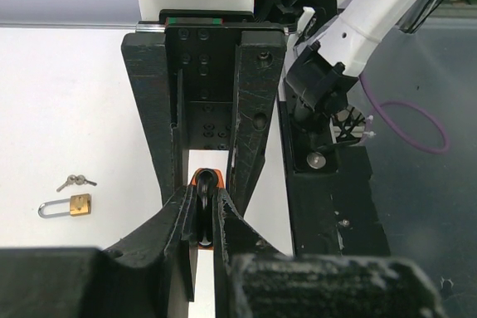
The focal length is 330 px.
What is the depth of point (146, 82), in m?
0.172
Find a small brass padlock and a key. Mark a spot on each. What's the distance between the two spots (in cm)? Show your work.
Small brass padlock: at (78, 203), depth ≈ 47.3 cm
Key: at (71, 178), depth ≈ 50.1 cm
Gap in the image plane ≈ 4.0 cm
Depth gap = 50.1 - 47.3 = 2.8 cm
Straight-line distance = √(gap in the image plane² + depth gap²) = √(4.0² + 2.8²) = 4.9 cm
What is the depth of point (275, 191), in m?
0.507
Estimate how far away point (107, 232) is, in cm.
46.3
